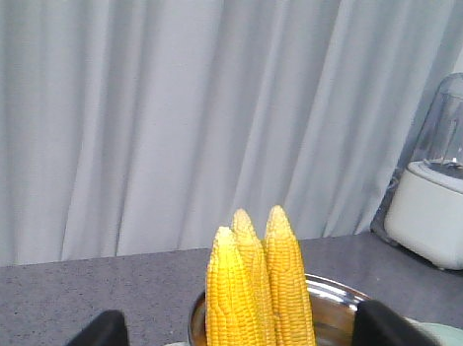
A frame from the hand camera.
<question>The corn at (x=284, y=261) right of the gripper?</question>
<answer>Yes.</answer>
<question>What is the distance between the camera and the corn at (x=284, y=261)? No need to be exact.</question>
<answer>Approximately 49 centimeters.</answer>
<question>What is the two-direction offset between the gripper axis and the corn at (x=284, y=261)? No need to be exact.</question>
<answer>Right 5 centimeters; down 15 centimeters.</answer>
